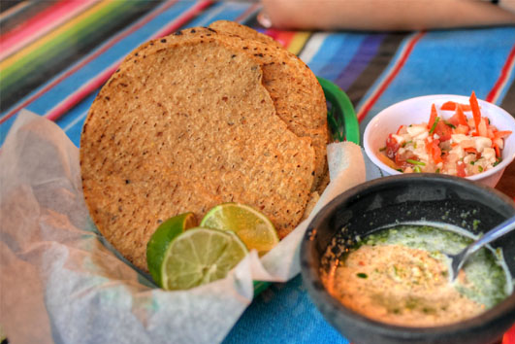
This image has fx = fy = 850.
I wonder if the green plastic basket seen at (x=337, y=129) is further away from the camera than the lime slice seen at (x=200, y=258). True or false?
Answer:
true
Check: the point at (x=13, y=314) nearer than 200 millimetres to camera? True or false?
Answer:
false
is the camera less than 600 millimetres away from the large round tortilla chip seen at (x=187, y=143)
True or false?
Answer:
true
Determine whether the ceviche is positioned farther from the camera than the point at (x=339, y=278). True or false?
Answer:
true
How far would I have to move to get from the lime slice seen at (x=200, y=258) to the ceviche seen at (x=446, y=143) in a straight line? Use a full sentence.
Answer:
The distance from the lime slice seen at (x=200, y=258) to the ceviche seen at (x=446, y=143) is 156 millimetres.
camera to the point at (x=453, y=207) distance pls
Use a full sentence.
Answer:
In this image, the depth of the point at (x=453, y=207) is roughly 411 millimetres.
